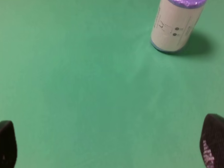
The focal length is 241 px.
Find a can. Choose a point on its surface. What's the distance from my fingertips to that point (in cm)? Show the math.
Where the fingertips would meet: pixel (105, 134), depth ≈ 12.4 cm
Can: pixel (174, 19), depth ≈ 35.8 cm
Forward = object depth − fingertip depth = 35.8 − 12.4 = 23.4 cm
Right of the fingertips ≈ 10.7 cm
Down from the fingertips ≈ -11.4 cm
Total distance = √(forward² + right² + down²) = √(23.4² + 10.7² + (-11.4)²) = 28.1 cm
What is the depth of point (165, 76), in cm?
40.0
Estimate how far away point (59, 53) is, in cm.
42.6
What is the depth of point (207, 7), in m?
0.500
